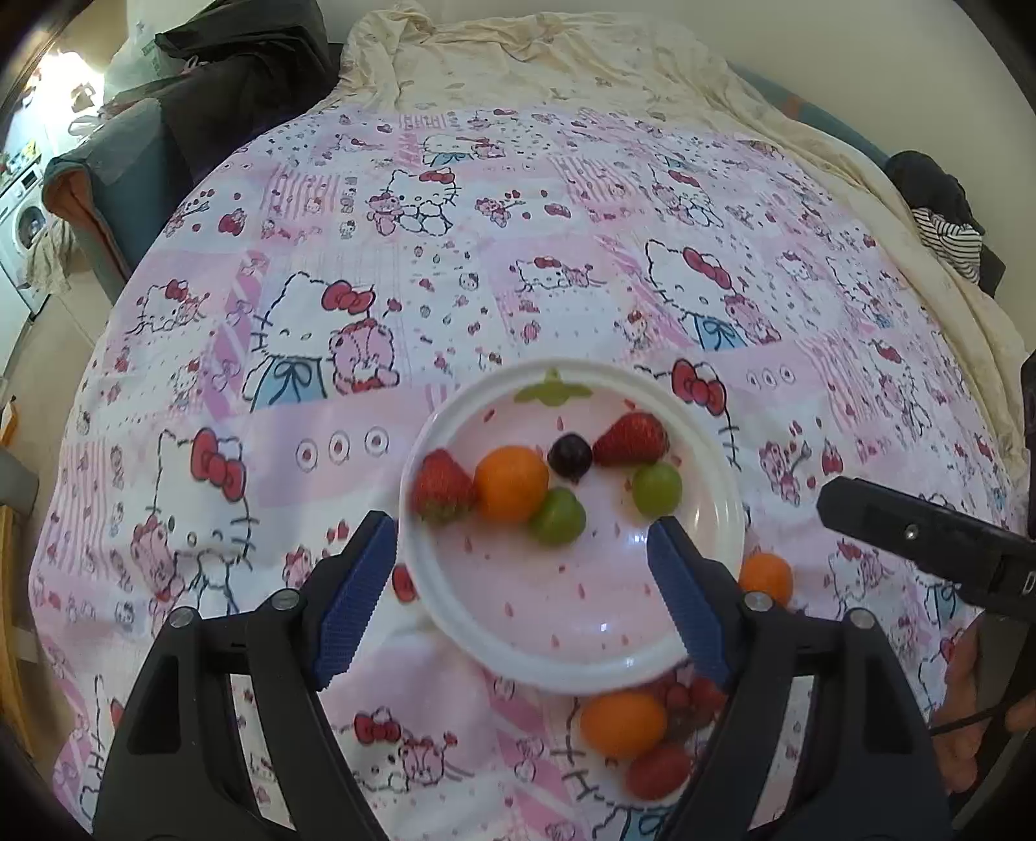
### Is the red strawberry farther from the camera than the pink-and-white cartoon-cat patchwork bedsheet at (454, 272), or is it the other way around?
pink-and-white cartoon-cat patchwork bedsheet

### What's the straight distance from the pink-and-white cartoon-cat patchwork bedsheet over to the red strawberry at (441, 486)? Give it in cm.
19.0

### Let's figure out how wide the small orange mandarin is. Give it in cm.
3.8

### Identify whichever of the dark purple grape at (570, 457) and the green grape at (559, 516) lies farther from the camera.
dark purple grape

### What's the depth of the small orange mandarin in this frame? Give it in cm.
19.7

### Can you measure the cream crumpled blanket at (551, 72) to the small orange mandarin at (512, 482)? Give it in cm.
115.3

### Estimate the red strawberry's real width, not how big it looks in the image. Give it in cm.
3.0

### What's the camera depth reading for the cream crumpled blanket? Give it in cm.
79.5

